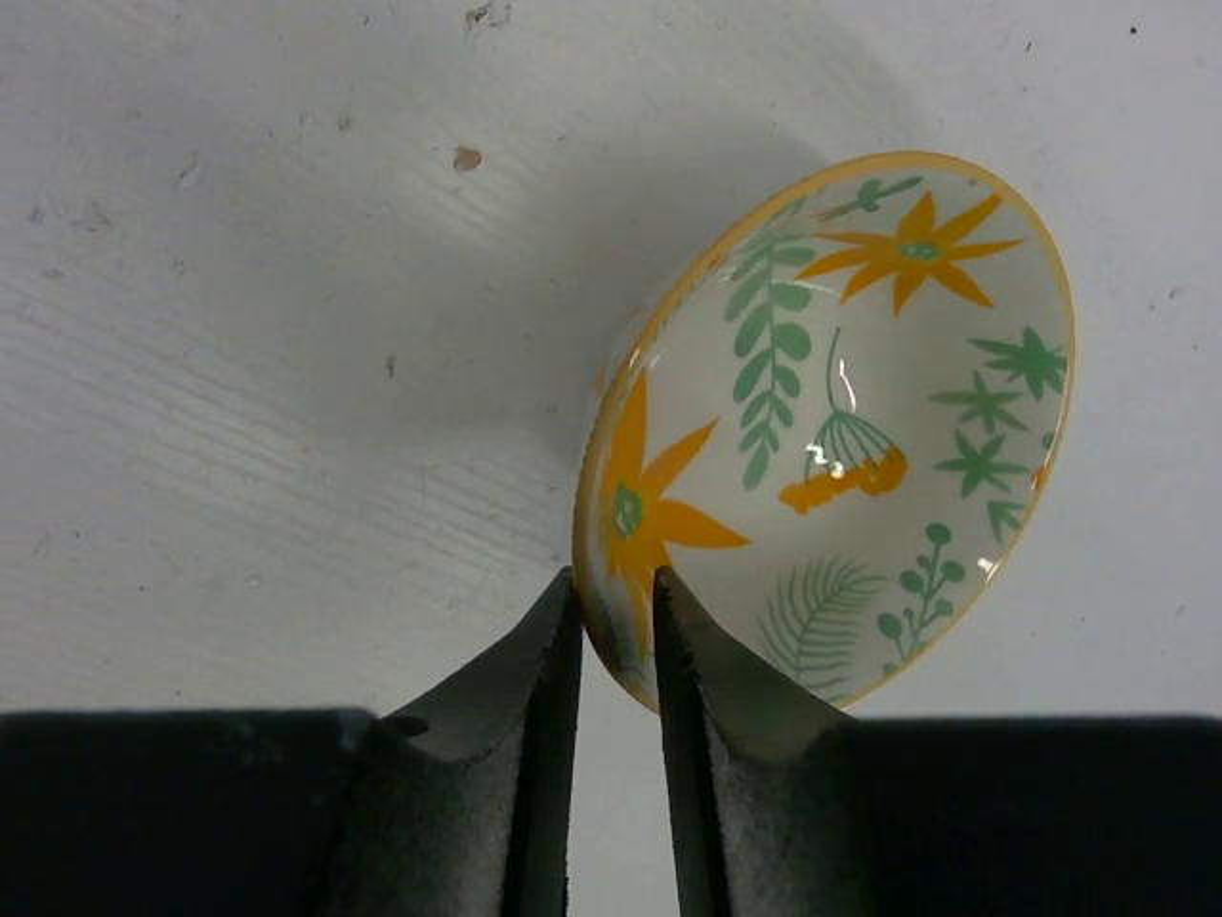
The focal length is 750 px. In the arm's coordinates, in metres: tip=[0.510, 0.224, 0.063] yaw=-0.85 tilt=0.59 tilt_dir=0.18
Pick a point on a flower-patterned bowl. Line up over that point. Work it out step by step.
Flower-patterned bowl: pixel (829, 421)
Spot straight below the gripper: (605, 541)
Gap right in the image ≈ 0.070 m
Gap up in the image ≈ 0.010 m
Image right, in the arm's axes = (cos(yaw), sin(yaw)) = (cos(-0.85), sin(-0.85)) = (0.660, -0.751)
Image up, in the arm's axes = (-sin(yaw), cos(yaw)) = (0.751, 0.660)
Move = gap right * image right + gap up * image up = 0.070 * (0.660, -0.751) + 0.010 * (0.751, 0.660) = (0.054, -0.046) m
Goal = tip + move = (0.510, 0.224) + (0.054, -0.046) = (0.564, 0.178) m
Length of the move = sqrt(0.054^2 + (-0.046)^2) = 0.071 m
Lined up before the move (within 0.02 m)? 0.071 >= 0.02, so no
